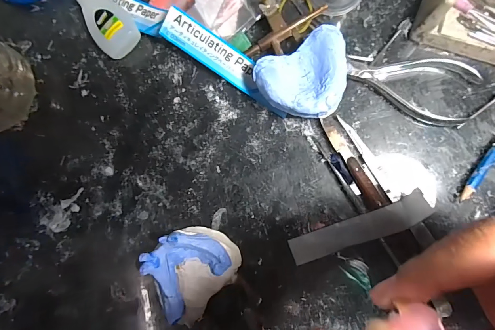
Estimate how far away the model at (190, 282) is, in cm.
24.1
